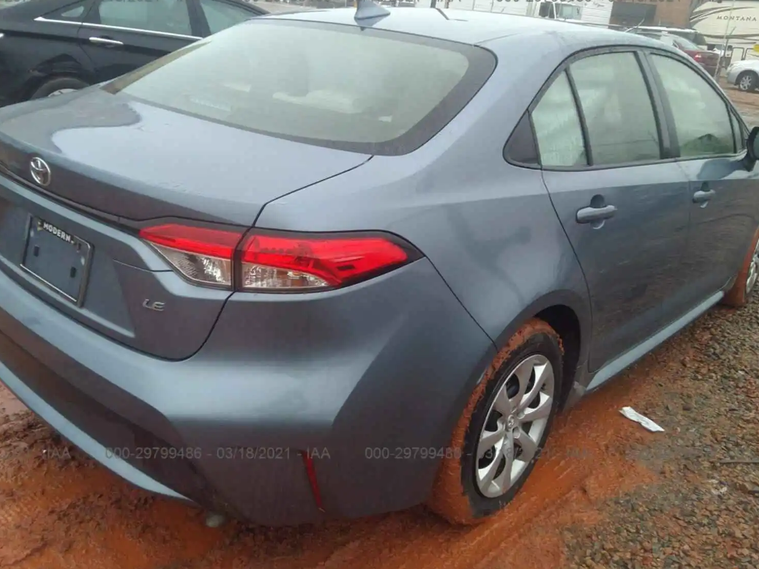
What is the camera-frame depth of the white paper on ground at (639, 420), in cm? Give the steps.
Opposite edges: (621, 407), (661, 432)
Actual size across the line of sight ≈ 21.6 cm
Apparent size = √((661 − 621)² + (432 − 407)²) = 47 px
Focal length ≈ 710 px
Depth = focal length × actual size / apparent size = 710 × 21.6 / 47 = 326.3 cm
